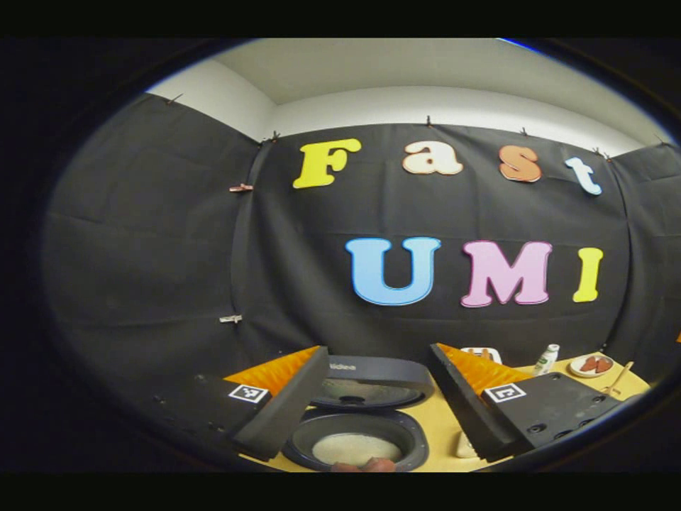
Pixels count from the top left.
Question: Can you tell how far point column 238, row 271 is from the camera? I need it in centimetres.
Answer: About 91.4 centimetres

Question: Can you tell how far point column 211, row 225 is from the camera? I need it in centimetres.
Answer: About 81.7 centimetres

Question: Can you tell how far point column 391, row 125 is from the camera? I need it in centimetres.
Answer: About 77.3 centimetres

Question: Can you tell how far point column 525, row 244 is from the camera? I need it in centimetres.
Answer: About 60.2 centimetres

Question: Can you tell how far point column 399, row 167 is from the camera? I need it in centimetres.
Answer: About 76.7 centimetres

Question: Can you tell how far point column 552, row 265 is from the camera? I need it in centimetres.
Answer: About 56.1 centimetres

